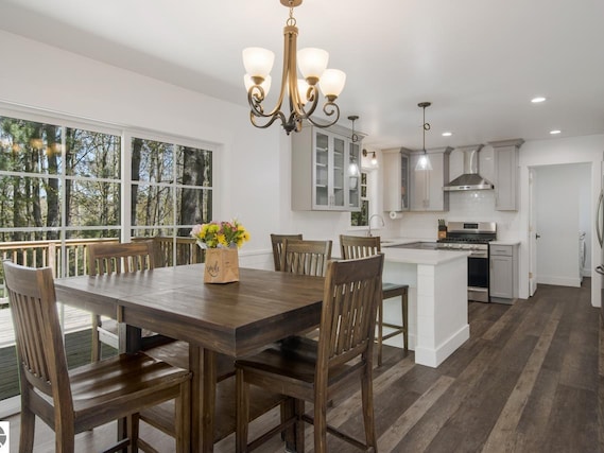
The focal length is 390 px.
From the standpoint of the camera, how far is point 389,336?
3.32 meters

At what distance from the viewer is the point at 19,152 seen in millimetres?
2632

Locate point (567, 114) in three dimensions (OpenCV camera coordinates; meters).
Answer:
(2.90, -1.23, 4.13)

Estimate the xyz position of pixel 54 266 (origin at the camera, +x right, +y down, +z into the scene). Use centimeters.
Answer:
(-174, 28, 278)

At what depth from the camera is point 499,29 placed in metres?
2.29

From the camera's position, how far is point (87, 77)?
9.31 feet

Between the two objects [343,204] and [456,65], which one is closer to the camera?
[456,65]

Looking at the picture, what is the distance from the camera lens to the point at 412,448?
202 cm

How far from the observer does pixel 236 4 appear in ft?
6.88

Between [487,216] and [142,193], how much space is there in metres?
5.11

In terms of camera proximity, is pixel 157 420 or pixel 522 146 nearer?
pixel 157 420

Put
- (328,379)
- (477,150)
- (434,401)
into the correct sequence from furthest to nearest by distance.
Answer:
(477,150), (434,401), (328,379)

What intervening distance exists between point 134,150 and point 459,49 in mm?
2591

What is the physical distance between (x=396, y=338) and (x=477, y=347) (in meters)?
0.75

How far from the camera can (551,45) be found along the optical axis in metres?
2.49

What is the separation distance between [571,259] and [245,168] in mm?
6030

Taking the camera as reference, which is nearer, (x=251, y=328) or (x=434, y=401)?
(x=251, y=328)

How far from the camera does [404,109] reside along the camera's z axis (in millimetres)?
4026

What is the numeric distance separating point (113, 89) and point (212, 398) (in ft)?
8.07

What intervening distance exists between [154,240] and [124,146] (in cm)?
79

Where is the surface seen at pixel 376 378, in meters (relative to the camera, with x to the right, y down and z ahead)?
(0.57, 1.16, 2.93)

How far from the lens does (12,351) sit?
2.79 metres

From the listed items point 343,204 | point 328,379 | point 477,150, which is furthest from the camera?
point 477,150
